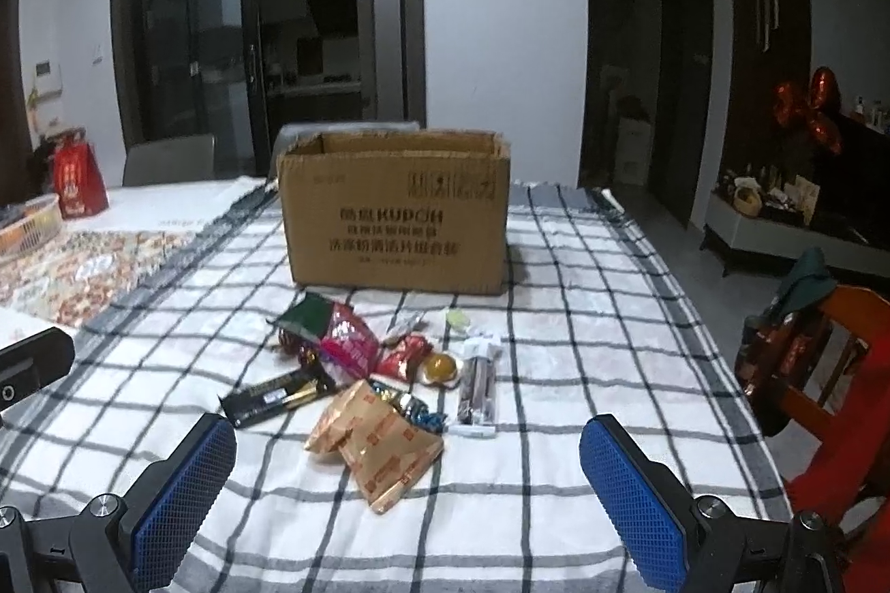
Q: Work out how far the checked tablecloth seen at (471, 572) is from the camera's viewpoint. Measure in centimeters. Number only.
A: 19.7
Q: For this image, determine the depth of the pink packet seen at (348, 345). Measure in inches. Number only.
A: 12.8
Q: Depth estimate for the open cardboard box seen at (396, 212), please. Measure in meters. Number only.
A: 0.405
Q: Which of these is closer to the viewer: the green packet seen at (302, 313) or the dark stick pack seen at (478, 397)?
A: dark stick pack
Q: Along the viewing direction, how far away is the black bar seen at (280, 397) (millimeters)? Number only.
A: 312
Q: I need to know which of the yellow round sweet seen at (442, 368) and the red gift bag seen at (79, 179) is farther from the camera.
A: red gift bag
